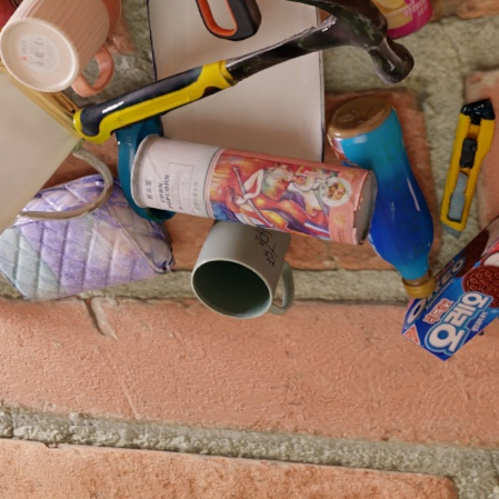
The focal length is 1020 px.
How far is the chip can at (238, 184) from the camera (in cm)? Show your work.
Edges: (131, 167), (373, 207)
True size across the view ≈ 22.4 cm
Size in the image = √((373 - 131)² + (207 - 167)²) = 245 px
Distance from the camera = focal length × true size / size in the image = 1020 × 22.4 / 245 = 93.3 cm
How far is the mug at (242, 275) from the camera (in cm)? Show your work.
Edges: (191, 275), (293, 274)
True size across the view ≈ 10.4 cm
Size in the image = √((293 - 191)² + (275 - 274)²) = 102 px
Distance from the camera = focal length × true size / size in the image = 1020 × 10.4 / 102 = 104.0 cm
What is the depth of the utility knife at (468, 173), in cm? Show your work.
Edges: (483, 98), (454, 232)
True size across the view ≈ 12.7 cm
Size in the image = √((483 - 454)² + (232 - 98)²) = 137 px
Distance from the camera = focal length × true size / size in the image = 1020 × 12.7 / 137 = 94.6 cm
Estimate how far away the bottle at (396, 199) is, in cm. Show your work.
Edges: (351, 97), (428, 295)
True size across the view ≈ 20.1 cm
Size in the image = √((428 - 351)² + (295 - 97)²) = 212 px
Distance from the camera = focal length × true size / size in the image = 1020 × 20.1 / 212 = 96.7 cm
